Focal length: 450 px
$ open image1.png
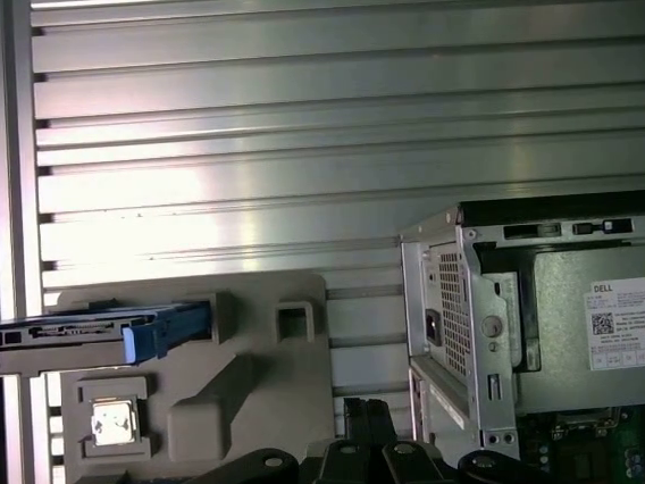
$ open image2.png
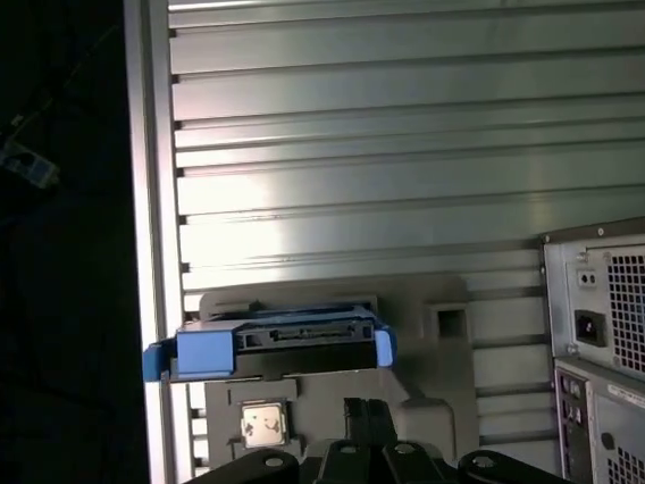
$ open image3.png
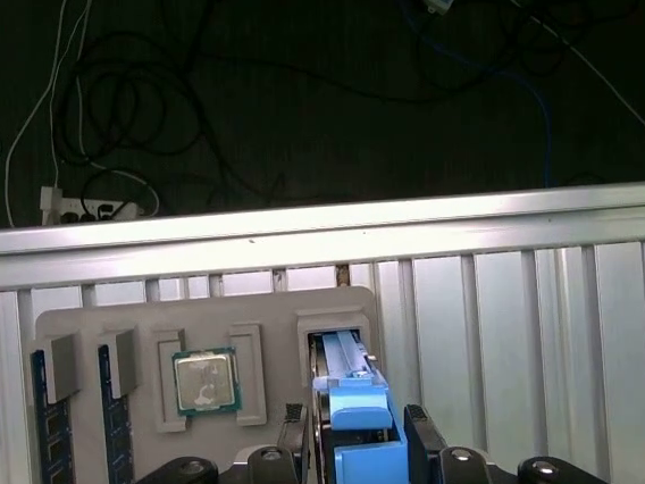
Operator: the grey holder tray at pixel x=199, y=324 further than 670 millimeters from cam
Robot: No
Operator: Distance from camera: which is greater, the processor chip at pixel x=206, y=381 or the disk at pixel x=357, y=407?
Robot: The processor chip
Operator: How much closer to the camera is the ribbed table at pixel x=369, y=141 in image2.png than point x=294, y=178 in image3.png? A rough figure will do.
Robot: 735 millimeters
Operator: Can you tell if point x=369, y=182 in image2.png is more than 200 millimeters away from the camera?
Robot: Yes
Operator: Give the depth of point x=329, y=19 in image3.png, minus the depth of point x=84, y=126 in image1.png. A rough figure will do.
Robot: 737 millimeters
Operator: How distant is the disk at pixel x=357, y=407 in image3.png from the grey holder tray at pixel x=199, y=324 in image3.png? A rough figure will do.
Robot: 166 millimeters
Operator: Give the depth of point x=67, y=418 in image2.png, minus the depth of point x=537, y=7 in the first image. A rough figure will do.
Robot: 798 millimeters
